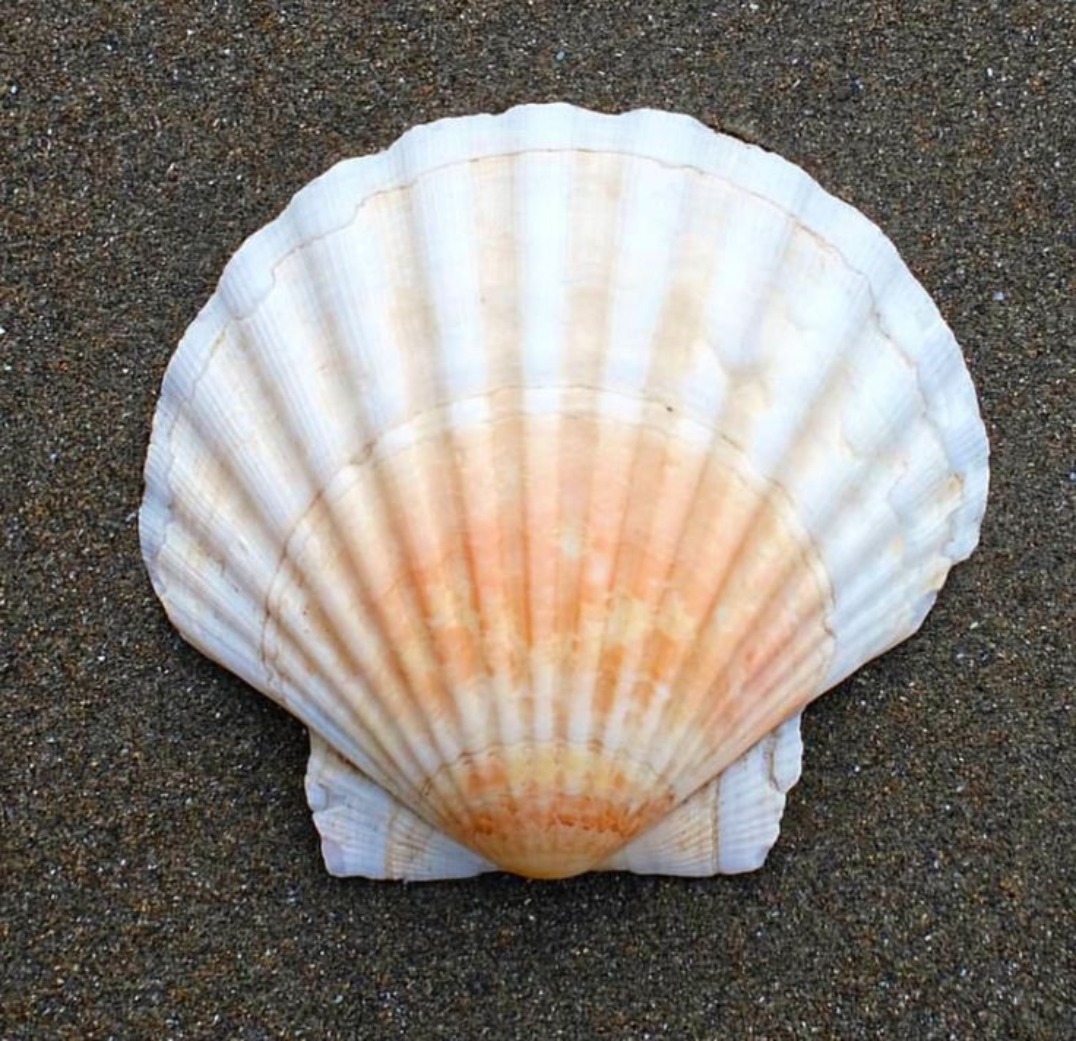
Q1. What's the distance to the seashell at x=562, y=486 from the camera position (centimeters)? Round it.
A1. 28 centimeters, roughly.

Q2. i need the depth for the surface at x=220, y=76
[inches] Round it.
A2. 12 inches.

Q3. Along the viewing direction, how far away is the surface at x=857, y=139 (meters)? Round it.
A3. That's 0.31 meters.

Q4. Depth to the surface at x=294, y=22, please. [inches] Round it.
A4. Somewhere near 12 inches.

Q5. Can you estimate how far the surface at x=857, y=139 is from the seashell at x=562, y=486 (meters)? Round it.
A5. Straight line: 0.08 meters.

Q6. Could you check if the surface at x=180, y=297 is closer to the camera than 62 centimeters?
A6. Yes.

